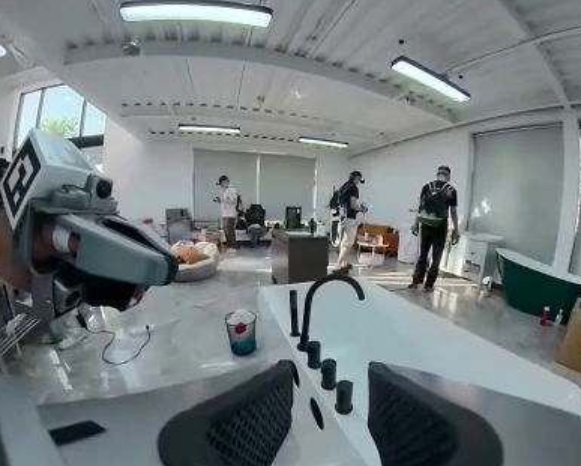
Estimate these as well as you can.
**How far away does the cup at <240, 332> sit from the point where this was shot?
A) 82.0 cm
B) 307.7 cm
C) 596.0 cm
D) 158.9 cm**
D

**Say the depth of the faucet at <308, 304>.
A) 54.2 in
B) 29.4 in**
B

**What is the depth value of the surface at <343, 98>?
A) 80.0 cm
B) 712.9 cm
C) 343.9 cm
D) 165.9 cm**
C

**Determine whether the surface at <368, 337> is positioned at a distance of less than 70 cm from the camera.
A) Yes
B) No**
B

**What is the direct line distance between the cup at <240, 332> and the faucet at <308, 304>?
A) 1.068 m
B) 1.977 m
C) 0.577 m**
A

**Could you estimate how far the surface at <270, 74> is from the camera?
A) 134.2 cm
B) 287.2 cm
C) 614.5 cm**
B

